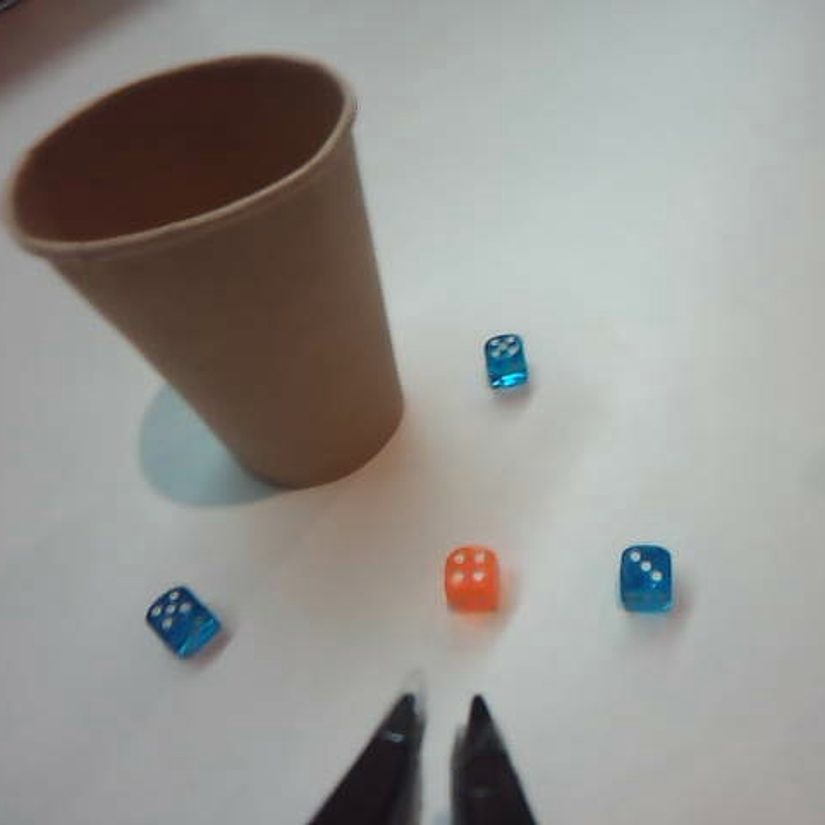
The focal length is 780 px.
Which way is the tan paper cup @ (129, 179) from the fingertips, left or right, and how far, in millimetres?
To be in line with the tan paper cup @ (129, 179), the fingertips should slide 90 millimetres to the left.
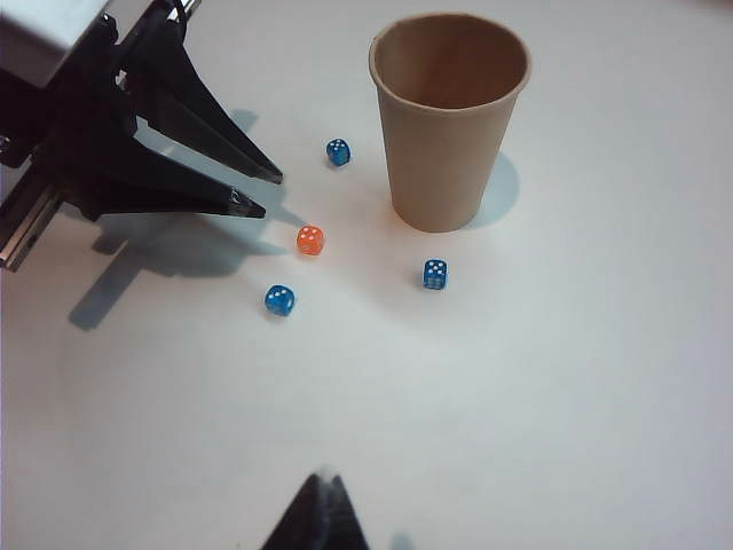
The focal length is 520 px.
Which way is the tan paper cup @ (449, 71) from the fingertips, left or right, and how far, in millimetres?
To be in line with the tan paper cup @ (449, 71), the fingertips should slide 44 millimetres to the right.
